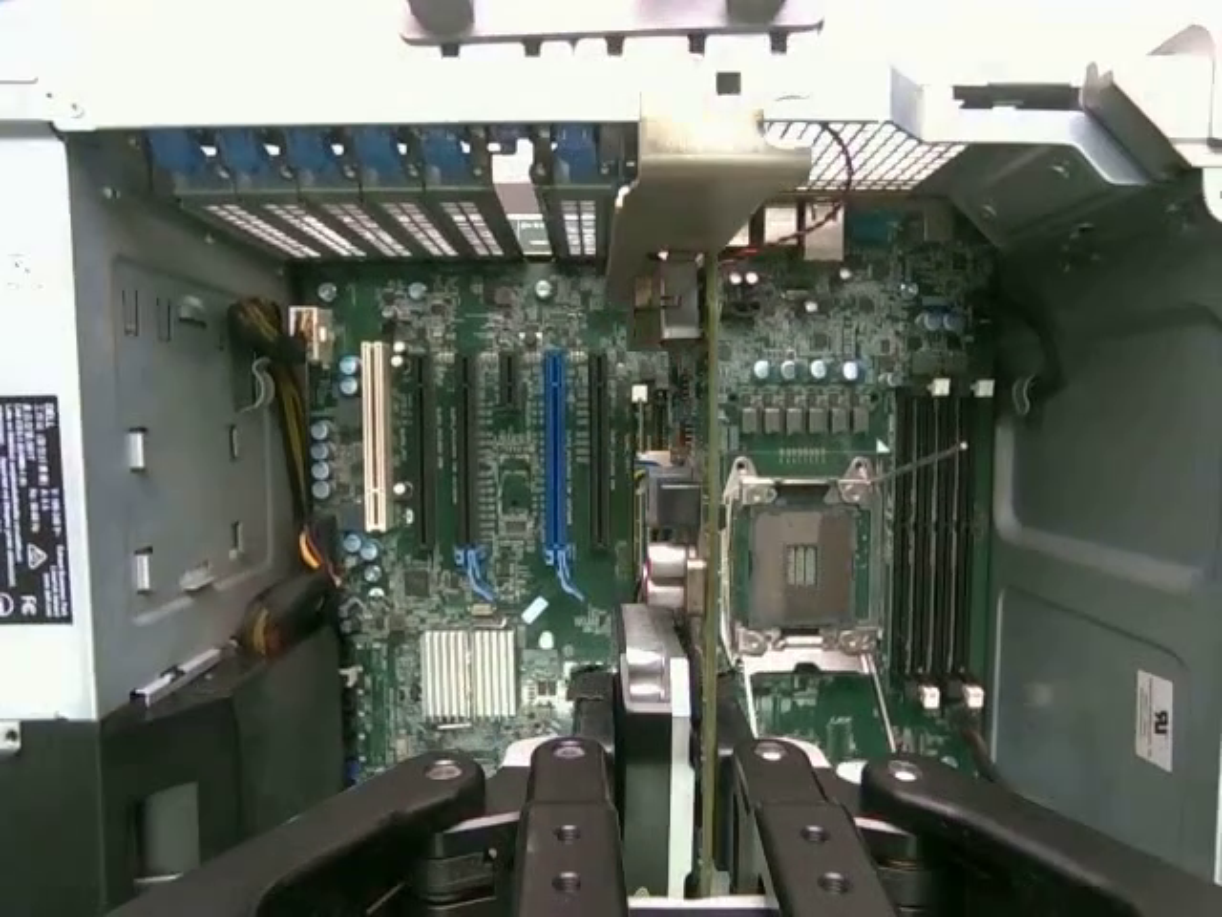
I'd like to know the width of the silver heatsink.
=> roughly 4 centimetres
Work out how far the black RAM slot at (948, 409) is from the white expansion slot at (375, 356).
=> roughly 26 centimetres
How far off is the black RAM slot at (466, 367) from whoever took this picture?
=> roughly 34 centimetres
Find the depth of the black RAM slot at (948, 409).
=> roughly 34 centimetres
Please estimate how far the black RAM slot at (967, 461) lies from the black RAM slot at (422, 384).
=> roughly 25 centimetres
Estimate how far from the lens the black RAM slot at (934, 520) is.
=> roughly 35 centimetres
